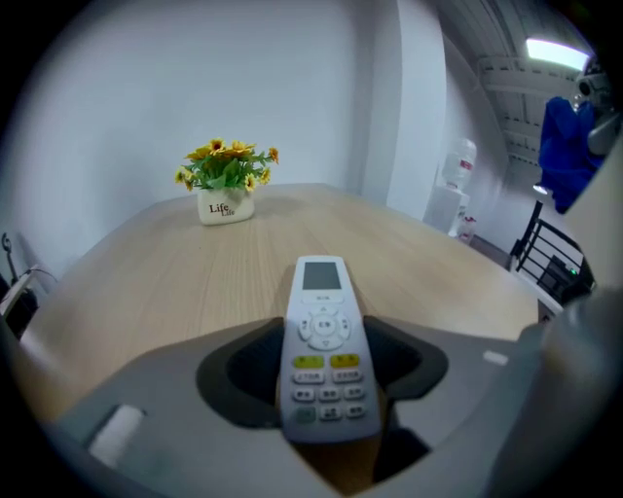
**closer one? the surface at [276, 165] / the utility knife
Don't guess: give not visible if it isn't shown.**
not visible

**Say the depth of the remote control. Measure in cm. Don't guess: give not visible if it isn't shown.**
~7.4 centimetres

